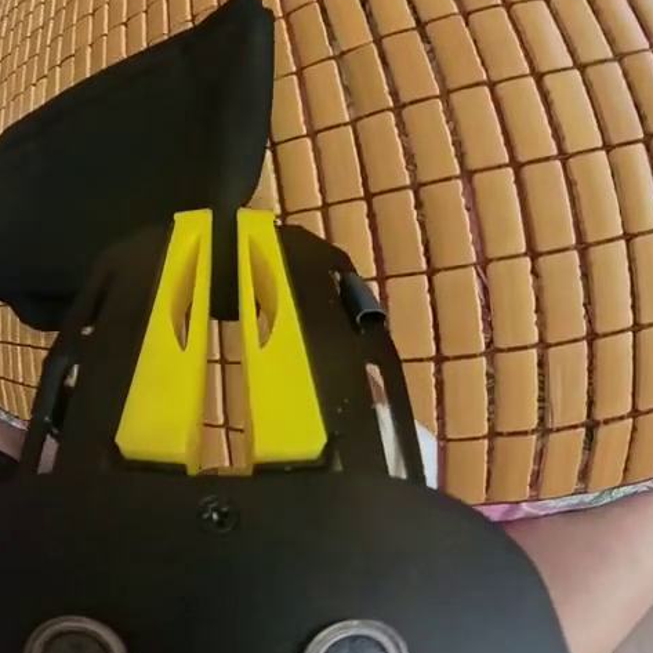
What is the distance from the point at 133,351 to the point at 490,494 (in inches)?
6.32

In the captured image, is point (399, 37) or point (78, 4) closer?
point (399, 37)

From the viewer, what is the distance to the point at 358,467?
0.066 metres

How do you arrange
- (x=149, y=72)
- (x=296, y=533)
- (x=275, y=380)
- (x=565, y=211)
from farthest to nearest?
(x=149, y=72) > (x=565, y=211) > (x=275, y=380) > (x=296, y=533)

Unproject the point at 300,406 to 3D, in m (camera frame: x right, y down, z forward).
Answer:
(-0.004, 0.015, 0.072)

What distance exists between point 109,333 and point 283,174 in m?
0.121

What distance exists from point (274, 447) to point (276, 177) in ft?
0.447

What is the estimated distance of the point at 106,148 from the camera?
19.0cm

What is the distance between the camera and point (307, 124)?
15.7 centimetres

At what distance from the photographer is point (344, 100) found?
0.486 feet

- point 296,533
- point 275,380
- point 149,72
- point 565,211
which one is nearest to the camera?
point 296,533

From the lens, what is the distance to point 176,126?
0.173m

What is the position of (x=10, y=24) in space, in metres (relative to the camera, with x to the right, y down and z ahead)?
(-0.336, -0.313, 0.227)

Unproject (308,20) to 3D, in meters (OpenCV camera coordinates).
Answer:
(-0.001, -0.142, 0.145)

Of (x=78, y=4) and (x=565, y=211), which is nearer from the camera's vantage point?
(x=565, y=211)

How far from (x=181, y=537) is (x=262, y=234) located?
0.245 ft

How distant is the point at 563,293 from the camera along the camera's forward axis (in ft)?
0.454

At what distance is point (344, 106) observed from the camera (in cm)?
14.9

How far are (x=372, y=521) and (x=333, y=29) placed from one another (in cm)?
18.2

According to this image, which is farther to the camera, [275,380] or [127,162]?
[127,162]

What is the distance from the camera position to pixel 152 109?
17.5 centimetres

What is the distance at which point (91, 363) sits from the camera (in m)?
0.066

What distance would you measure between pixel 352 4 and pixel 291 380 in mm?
166
